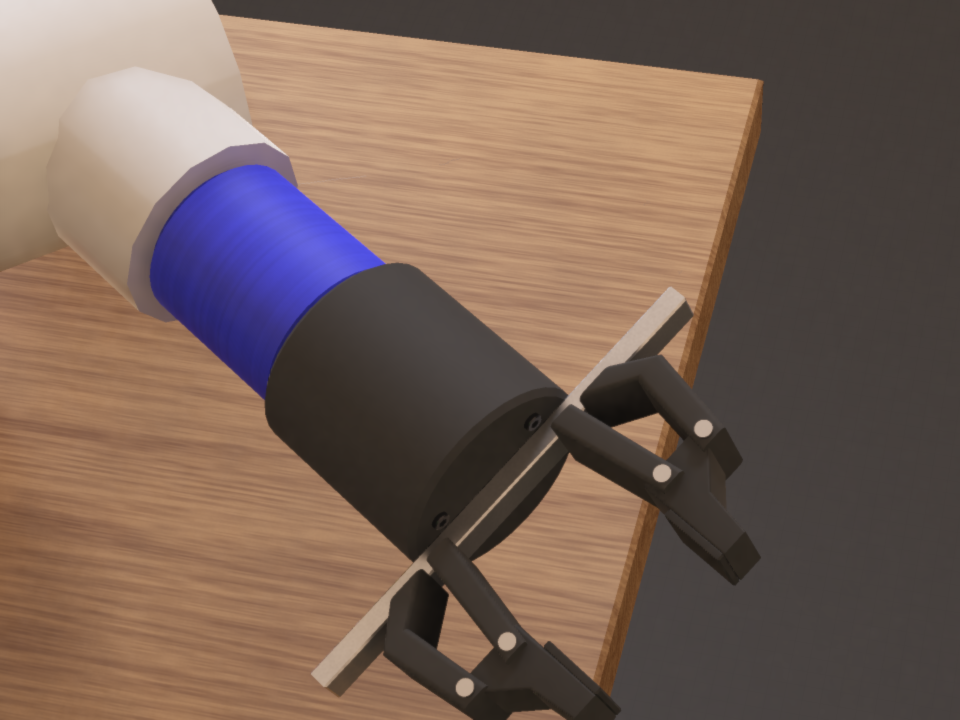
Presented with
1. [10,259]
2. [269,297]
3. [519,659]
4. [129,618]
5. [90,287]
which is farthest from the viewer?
[90,287]

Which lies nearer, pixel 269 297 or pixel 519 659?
pixel 519 659

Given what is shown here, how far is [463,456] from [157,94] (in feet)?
0.484

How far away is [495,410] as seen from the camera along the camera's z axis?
56.3 centimetres

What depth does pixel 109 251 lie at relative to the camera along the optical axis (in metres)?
0.626

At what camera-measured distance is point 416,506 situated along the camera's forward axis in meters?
0.564

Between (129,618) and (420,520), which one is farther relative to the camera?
(129,618)

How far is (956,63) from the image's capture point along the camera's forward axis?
6.646 feet

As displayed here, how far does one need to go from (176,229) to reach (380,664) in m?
0.170

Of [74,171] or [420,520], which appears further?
[74,171]

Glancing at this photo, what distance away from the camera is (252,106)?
91.4 cm

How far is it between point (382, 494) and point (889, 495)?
1.147 metres

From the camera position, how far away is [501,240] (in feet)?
2.790

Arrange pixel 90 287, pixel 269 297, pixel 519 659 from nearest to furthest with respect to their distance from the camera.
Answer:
pixel 519 659, pixel 269 297, pixel 90 287

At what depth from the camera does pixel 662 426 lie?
77.9cm

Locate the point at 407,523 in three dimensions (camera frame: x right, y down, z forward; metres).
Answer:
(-0.018, 0.041, 0.568)

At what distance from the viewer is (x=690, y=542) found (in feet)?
1.839

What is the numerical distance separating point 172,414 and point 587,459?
0.252 metres

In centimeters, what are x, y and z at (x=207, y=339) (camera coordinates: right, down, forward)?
(-7.4, -0.6, 61.7)

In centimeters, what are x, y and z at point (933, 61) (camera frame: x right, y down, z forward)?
(40.3, -26.5, 202.9)

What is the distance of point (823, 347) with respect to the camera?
178.1 cm

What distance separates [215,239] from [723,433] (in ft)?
0.484

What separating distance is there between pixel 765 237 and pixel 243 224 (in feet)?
4.272
